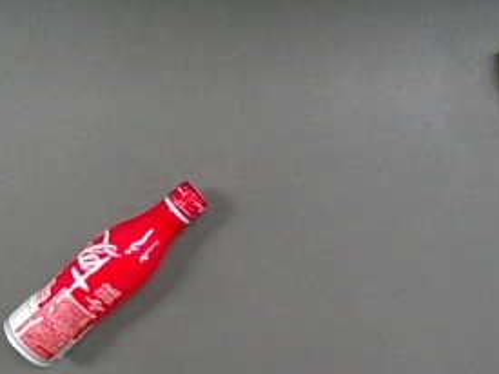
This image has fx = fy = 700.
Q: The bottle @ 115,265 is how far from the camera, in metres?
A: 0.537 m
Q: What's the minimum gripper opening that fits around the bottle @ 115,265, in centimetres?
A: 5.2 cm
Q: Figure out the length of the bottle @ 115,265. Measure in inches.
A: 7.4 in
